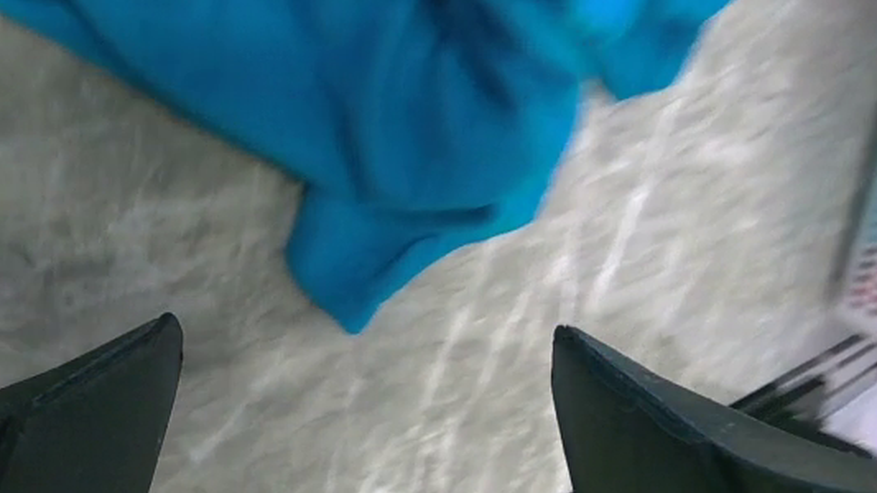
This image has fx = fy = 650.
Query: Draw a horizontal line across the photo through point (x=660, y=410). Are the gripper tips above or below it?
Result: above
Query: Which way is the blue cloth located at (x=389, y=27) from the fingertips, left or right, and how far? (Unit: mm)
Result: right: 5
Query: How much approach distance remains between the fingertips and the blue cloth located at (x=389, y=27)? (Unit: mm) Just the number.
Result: 47
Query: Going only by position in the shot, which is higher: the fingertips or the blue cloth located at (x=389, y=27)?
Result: the blue cloth located at (x=389, y=27)
